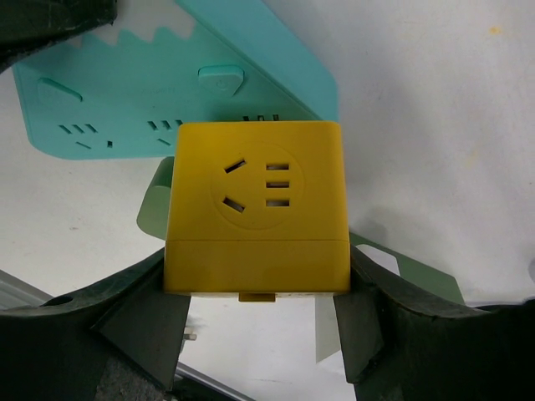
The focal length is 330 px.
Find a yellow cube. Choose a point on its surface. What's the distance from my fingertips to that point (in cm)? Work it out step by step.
Where the fingertips would meet: at (262, 239), depth ≈ 14.9 cm
Yellow cube: at (257, 225), depth ≈ 10.2 cm
Forward = object depth − fingertip depth = 10.2 − 14.9 = -4.7 cm
Right of the fingertips ≈ 0.0 cm
Down from the fingertips ≈ -1.0 cm
Total distance = √(forward² + right² + down²) = √((-4.7)² + 0.0² + (-1.0)²) = 4.8 cm
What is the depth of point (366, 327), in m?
0.09
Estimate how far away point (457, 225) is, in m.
0.23
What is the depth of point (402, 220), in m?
0.23
